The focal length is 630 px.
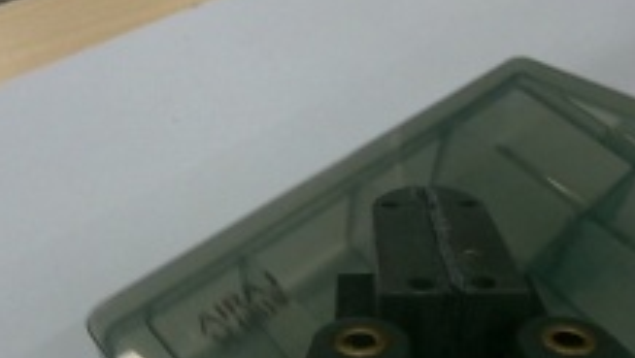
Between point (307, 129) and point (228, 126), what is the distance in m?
0.037

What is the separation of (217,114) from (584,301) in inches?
7.26

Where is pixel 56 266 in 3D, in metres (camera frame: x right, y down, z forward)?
(-0.099, 0.034, 0.251)

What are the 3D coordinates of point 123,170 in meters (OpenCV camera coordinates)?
(-0.084, -0.004, 0.284)

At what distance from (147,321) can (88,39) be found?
24.0cm

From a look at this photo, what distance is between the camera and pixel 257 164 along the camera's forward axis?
0.942ft

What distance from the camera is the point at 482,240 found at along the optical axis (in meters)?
0.090

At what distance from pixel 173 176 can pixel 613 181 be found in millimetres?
181

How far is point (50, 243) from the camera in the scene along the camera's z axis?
25.9 cm

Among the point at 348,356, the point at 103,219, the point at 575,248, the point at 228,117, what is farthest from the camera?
the point at 228,117

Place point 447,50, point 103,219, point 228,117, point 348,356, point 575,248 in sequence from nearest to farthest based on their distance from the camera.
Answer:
point 348,356 < point 575,248 < point 103,219 < point 228,117 < point 447,50

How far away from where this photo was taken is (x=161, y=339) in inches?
7.30

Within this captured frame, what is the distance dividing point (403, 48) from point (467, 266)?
0.911 feet

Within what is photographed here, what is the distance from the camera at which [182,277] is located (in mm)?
196

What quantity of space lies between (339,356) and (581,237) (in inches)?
6.73

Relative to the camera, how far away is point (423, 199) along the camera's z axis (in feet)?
0.371

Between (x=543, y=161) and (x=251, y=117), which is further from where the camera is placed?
(x=251, y=117)

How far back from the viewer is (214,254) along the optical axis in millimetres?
203

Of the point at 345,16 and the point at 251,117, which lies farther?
the point at 345,16

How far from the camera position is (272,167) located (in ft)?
0.939

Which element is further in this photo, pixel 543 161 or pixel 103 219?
pixel 103 219

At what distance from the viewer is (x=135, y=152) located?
0.291m

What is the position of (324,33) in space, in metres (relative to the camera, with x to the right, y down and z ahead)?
(0.005, -0.081, 0.354)
